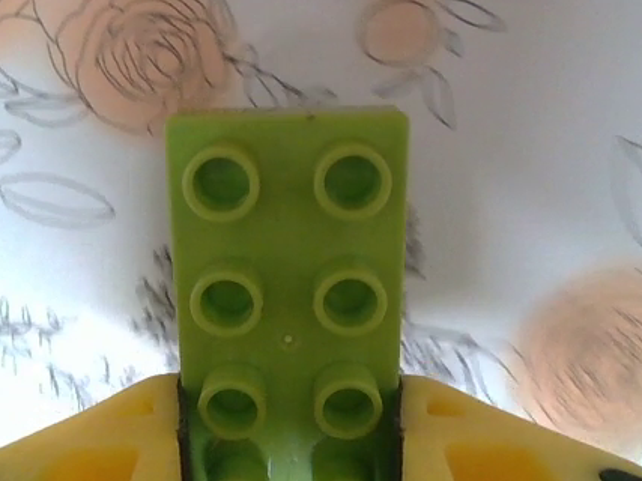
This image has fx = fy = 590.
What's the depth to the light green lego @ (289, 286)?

It's roughly 0.080 m from the lens.

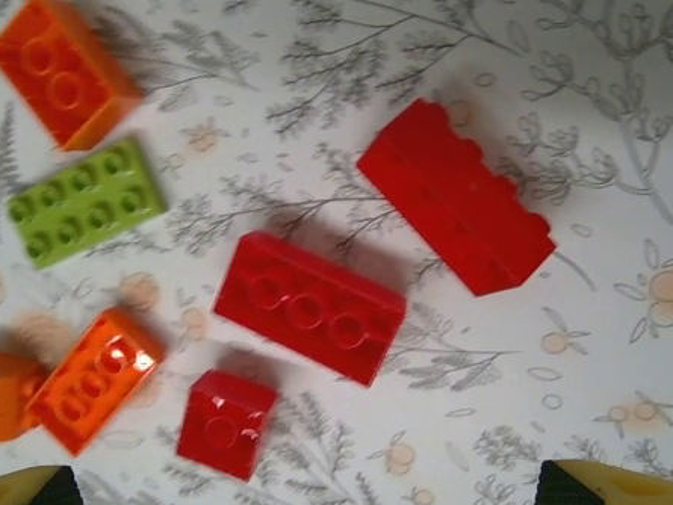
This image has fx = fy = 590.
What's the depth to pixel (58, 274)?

It's roughly 0.247 m from the lens.

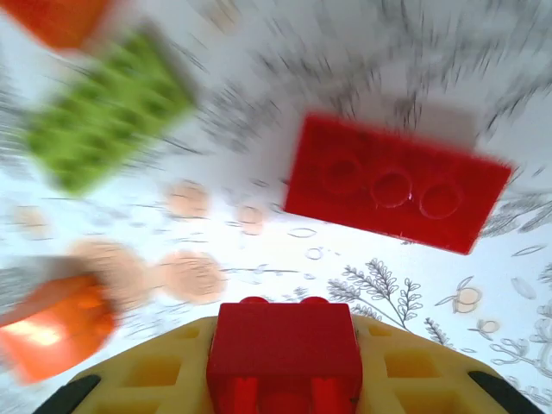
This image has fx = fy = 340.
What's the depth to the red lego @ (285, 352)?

It's roughly 0.064 m from the lens.

